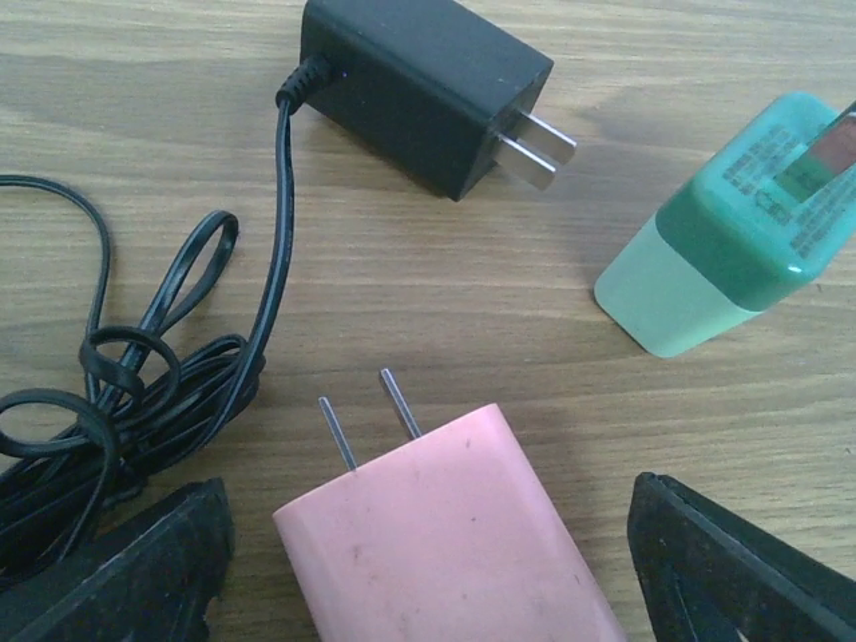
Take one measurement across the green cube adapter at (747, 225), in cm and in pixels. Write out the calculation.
True span ≈ 2.6 cm
Endpoints: (697, 172), (804, 285)
Span in pixels = √((804 − 697)² + (285 − 172)²) = 156 px
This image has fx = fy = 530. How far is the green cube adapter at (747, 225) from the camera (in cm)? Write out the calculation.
Distance = focal length × true span ÷ span in pixels = 530 × 2.6 ÷ 156 = 8.8 cm
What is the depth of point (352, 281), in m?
0.121
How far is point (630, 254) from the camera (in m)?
0.109
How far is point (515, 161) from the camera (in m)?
0.120
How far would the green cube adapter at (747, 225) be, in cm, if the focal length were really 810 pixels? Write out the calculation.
Distance = focal length × true span ÷ span in pixels = 810 × 2.6 ÷ 156 = 13.5 cm
